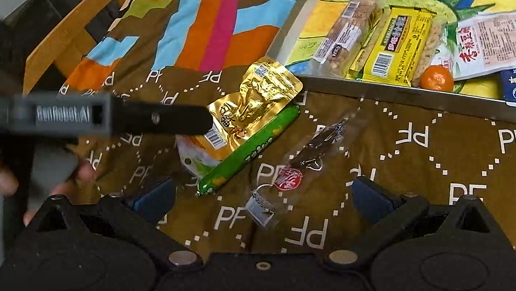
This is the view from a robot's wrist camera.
Which way in the image would the gold packet @ (x=267, y=87) need to slide to cover the orange @ (x=436, y=77), left or right? Right.
Which side should I shove the tray @ (x=490, y=109) from, right or left, so it slides out of the frame across the more distant side edge? Right.
To describe the gold packet @ (x=267, y=87) compared to the orange @ (x=436, y=77) in real life, which word is accurate, smaller or bigger? Bigger.
Which sits closer to the frame's right border: the gold packet @ (x=267, y=87) or the orange @ (x=436, y=77)? The orange.
With 12 o'clock as straight ahead, which is closer to the direction of the tray @ (x=490, y=109) for a viewer in front of the camera looking back at it: 9 o'clock or 3 o'clock? 9 o'clock.
